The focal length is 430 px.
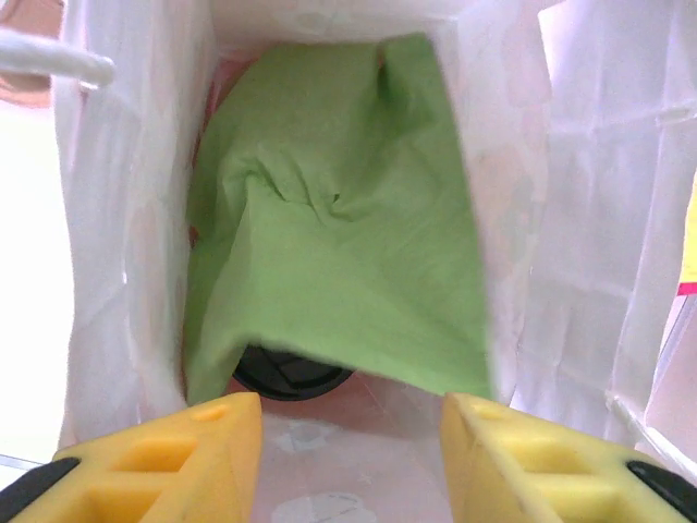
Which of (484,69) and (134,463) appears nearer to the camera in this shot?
(134,463)

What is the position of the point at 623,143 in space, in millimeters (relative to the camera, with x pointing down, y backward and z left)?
(-32, -116, -76)

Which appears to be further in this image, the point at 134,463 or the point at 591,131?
the point at 591,131

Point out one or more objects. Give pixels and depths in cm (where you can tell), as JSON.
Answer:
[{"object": "crumpled green cloth", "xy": [328, 241]}, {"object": "takeout coffee", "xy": [289, 376]}, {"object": "red-and-white bag", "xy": [577, 196], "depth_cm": 13.2}]

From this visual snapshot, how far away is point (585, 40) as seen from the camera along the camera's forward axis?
124 mm

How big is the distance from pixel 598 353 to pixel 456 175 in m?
0.10

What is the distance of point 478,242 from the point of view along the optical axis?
186mm

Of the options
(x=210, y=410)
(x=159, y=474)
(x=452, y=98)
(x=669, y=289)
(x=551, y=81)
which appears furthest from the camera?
(x=452, y=98)

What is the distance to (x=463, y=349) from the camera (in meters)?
0.17

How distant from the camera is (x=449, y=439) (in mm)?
89

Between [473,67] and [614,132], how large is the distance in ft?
0.26

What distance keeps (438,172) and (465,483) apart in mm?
151

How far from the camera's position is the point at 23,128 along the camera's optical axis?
0.955 feet

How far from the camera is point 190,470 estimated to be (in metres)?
0.06

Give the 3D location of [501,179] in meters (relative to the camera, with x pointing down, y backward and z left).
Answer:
(-0.033, -0.170, -0.062)

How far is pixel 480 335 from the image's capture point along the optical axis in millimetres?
174

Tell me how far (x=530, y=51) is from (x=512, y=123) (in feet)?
0.08

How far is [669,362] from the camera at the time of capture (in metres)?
0.49
